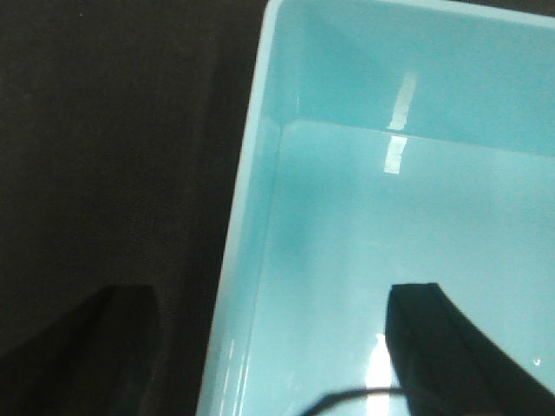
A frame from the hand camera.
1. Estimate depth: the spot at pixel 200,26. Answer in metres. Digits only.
0.255
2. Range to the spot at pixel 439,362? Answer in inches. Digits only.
3.1
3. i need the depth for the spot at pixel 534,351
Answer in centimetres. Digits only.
22.2
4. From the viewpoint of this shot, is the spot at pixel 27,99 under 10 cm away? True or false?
False.
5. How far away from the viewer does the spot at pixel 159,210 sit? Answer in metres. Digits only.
0.230
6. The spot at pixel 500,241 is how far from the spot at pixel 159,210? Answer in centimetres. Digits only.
18.3
